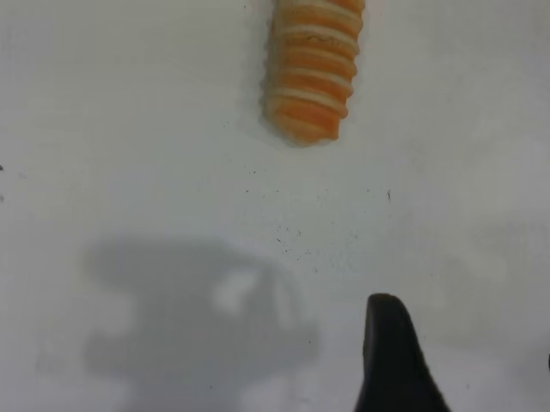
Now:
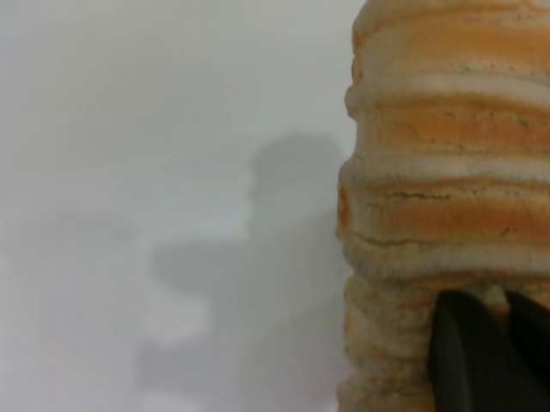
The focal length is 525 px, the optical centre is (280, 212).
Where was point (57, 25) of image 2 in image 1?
out of view
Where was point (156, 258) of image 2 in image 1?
out of view
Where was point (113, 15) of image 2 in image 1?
out of view
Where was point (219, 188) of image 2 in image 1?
out of view
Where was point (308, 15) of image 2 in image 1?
out of view
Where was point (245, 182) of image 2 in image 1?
out of view
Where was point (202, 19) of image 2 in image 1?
out of view
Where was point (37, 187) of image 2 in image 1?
out of view
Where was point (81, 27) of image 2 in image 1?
out of view
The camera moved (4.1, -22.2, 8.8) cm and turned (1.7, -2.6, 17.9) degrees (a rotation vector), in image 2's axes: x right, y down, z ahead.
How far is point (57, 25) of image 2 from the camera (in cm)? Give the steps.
Same point in image 1: out of view, so can't triangulate
Depth ≈ 33.6 cm
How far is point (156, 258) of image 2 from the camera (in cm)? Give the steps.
Same point in image 1: out of view, so can't triangulate
Depth ≈ 31.9 cm
